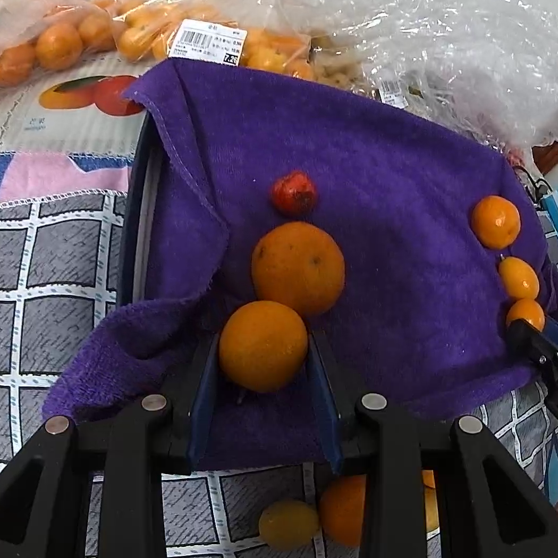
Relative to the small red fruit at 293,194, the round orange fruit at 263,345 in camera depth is closer.
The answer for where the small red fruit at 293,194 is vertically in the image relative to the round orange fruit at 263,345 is up.
